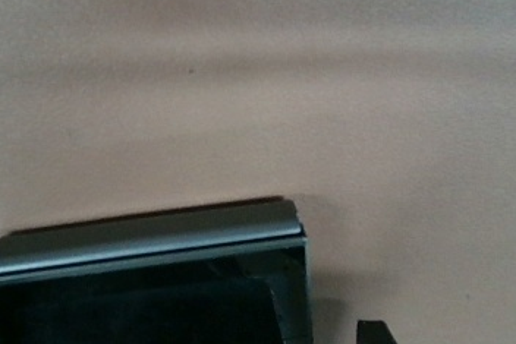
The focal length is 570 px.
What is the Euclidean distance from the gripper fingertips to the small black folded phone near <151, 340>? In inches, please. Digits only.
1.4
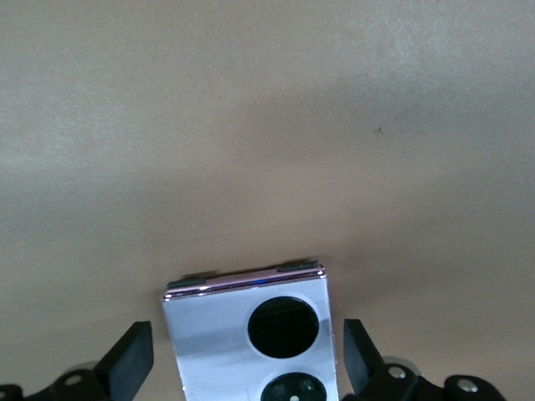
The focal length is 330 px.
What is the Euclidean distance from the gripper fingertips to the small lilac-white phone near <226, 334>? In inches, please. Digits only.
0.8
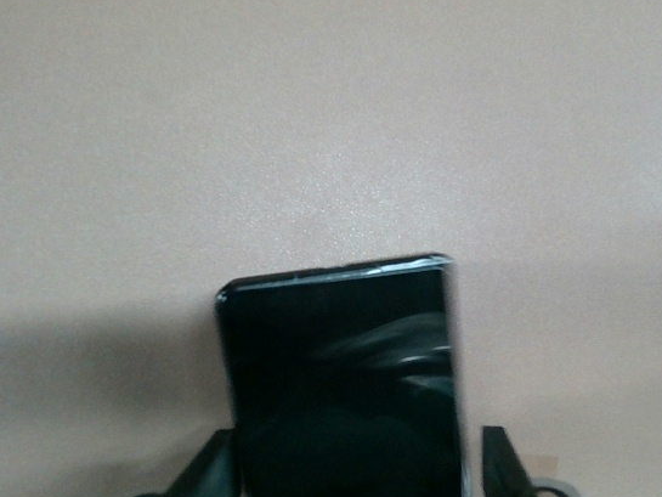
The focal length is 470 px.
What is the Euclidean distance from the gripper fingertips to the long slim black phone near <346, 406>? In inches, please. Digits only.
1.1
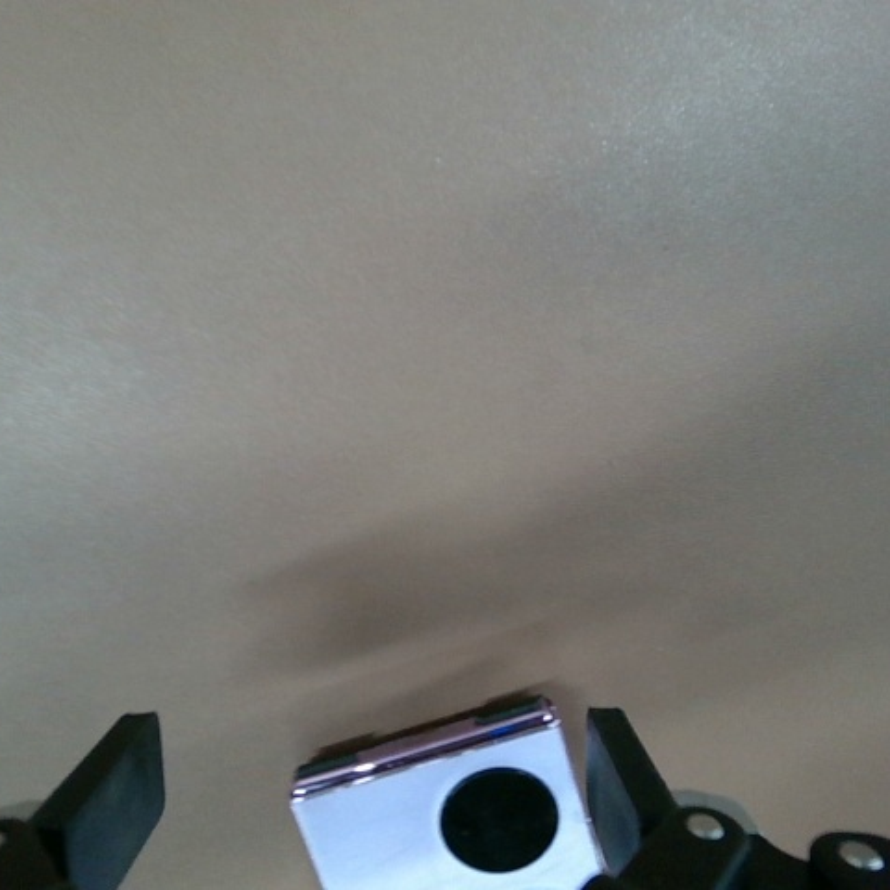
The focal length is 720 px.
What is the Euclidean distance from the gripper fingertips to the lilac-white phone? In inches, please. Digits only.
1.8
